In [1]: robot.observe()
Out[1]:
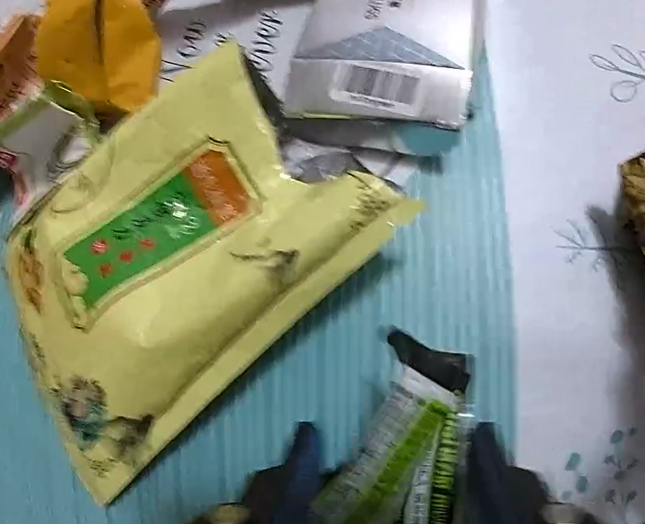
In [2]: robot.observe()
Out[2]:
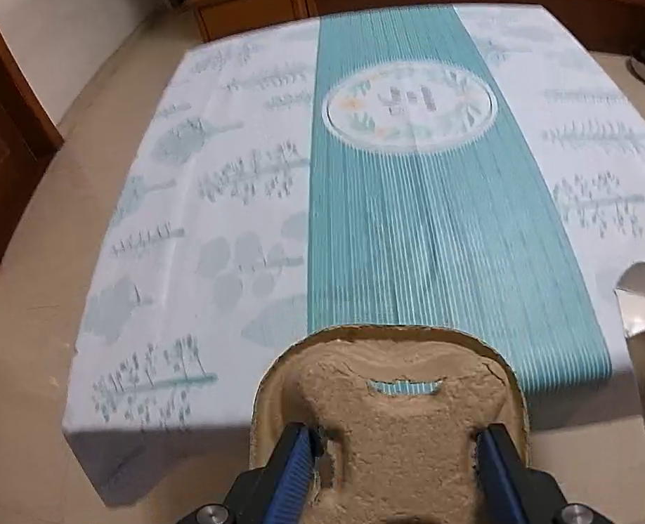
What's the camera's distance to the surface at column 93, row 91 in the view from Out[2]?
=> 2261 mm.
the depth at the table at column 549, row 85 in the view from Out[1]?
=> 150 mm.
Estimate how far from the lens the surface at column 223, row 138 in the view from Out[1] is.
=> 137 mm.
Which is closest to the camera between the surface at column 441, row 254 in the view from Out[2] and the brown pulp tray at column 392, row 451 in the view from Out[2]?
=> The brown pulp tray at column 392, row 451 in the view from Out[2].
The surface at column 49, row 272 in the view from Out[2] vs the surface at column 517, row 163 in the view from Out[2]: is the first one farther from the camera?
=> Yes.
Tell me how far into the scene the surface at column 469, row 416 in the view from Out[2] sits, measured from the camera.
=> 107 mm.
